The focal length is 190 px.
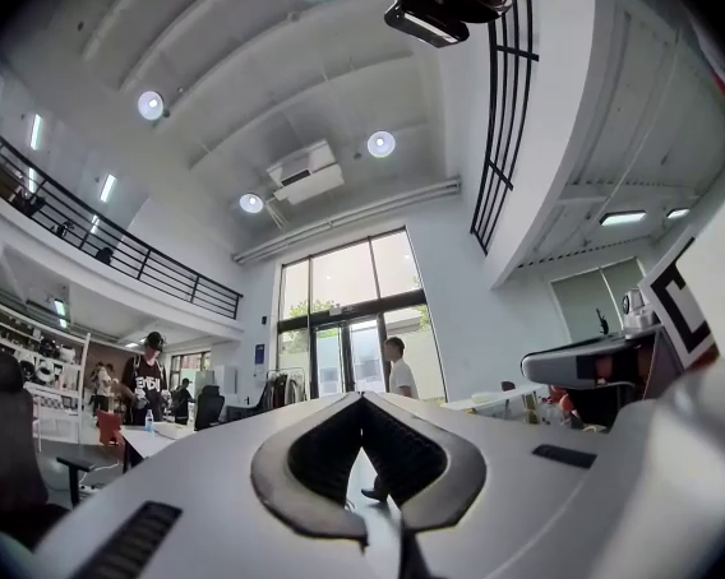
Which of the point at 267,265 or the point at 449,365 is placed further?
the point at 267,265

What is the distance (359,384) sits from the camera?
3639 millimetres

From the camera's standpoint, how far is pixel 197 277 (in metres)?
3.845

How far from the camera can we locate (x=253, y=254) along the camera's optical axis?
5.138 metres

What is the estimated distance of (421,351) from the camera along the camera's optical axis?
357.2cm

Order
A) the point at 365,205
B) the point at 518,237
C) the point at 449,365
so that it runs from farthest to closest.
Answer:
the point at 365,205 → the point at 449,365 → the point at 518,237

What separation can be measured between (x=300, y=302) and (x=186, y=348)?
4.672 m

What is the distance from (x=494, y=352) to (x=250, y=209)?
231.97 inches

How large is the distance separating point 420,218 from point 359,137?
2422 millimetres

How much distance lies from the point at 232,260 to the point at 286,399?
425.2 cm

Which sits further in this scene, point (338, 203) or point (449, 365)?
point (338, 203)

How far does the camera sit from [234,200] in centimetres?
469.3

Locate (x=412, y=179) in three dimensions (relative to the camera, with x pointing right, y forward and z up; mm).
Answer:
(1334, 4655, 2930)

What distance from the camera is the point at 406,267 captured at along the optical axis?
4.281m

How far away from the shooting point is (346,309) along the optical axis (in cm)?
427.2

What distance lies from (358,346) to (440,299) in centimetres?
194.5

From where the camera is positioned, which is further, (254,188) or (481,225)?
(254,188)

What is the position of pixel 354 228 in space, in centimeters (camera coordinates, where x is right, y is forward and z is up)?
(-20.7, 475.8, 153.7)

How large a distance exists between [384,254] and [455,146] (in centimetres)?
281.0

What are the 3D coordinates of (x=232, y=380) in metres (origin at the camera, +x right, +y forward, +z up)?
(-3.270, 4.015, -2.291)

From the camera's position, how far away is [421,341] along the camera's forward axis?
3650 millimetres

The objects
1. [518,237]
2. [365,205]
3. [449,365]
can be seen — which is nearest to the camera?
[518,237]

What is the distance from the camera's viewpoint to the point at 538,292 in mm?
2988
